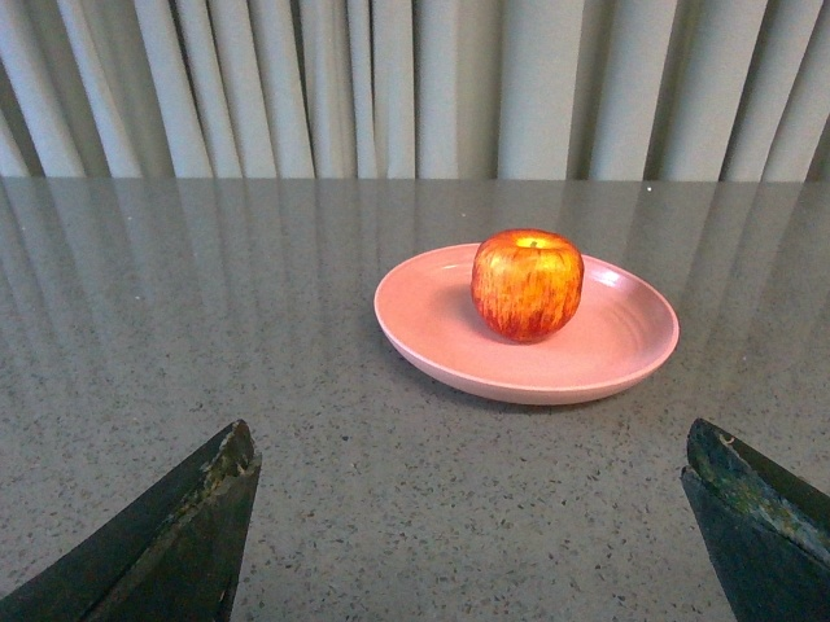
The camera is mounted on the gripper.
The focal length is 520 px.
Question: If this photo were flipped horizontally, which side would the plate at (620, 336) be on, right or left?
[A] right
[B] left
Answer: [B] left

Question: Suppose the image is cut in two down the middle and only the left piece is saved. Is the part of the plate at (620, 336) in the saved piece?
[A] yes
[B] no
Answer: [B] no

